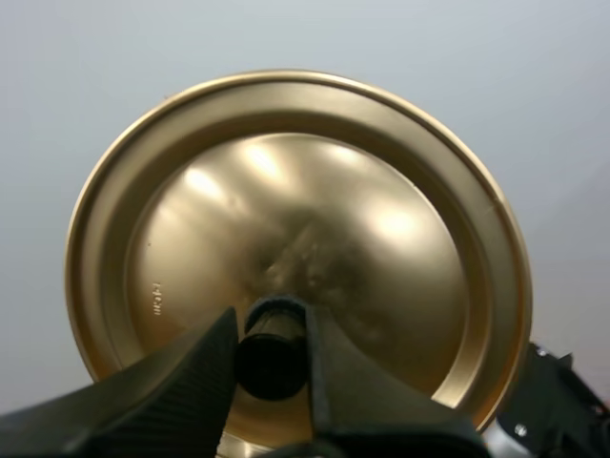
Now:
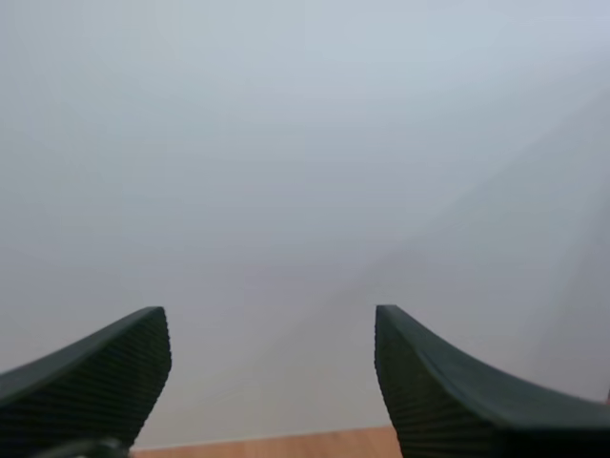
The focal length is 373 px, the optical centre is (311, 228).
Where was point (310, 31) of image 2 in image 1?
[376, 74]
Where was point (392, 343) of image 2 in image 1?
on the gripper
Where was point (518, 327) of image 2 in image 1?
out of view
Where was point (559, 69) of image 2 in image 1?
out of view
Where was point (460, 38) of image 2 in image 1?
[562, 28]
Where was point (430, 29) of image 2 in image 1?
[521, 28]
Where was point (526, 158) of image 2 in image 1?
out of view
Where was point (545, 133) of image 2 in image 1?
out of view
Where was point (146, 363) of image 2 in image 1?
on the gripper
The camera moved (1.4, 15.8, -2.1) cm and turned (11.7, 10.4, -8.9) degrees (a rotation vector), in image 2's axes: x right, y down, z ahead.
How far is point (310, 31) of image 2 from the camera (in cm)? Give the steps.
In image 1: (376, 74)
Lens distortion: small
With the camera's turn undone = (376, 74) rotated by (-11.7, -10.4, 8.9) degrees = (322, 165)
Disparity in y = 165 - 31 = 134 px
Pixels from centre = 165 - 228 = -63 px
Depth = (focal length * move down - pixels from centre * move ahead) / disparity = (373 * 15.8 - (-63) * (-2.1)) / 134 = (5893.4 - 132.3) / 134 = 5761.1 / 134 = 43.0 cm
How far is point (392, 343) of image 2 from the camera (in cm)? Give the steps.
In image 1: it moves with the camera, so can't triangulate
Depth by eye ≈ 10.0 cm
